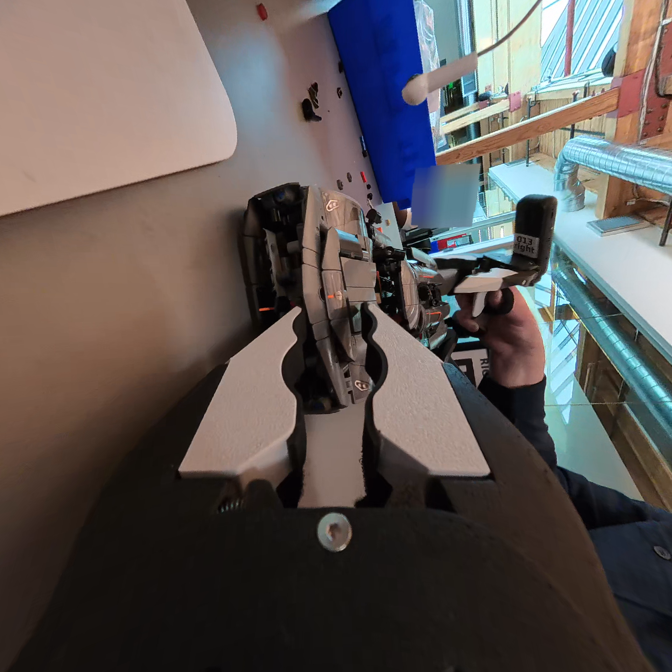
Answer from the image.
Measure the silver corrugated ventilation duct at column 618, row 167 to the white moulded tray at column 91, row 109, straight line.
A. 127.1 centimeters
B. 386.4 centimeters
C. 72.9 centimeters
D. 221.6 centimeters
B
Could you check which is nearer to the camera, the white moulded tray at column 91, row 109 or the spot at pixel column 368, row 234?
A. the white moulded tray at column 91, row 109
B. the spot at pixel column 368, row 234
A
Which one is more distant from the lens: the blue box at column 385, row 91 or the silver corrugated ventilation duct at column 618, row 167?
A. the blue box
B. the silver corrugated ventilation duct
B
Q: distance between the spot at pixel column 168, row 344 and the blue box at column 385, row 91?
A. 48.6 centimeters
B. 81.6 centimeters
A
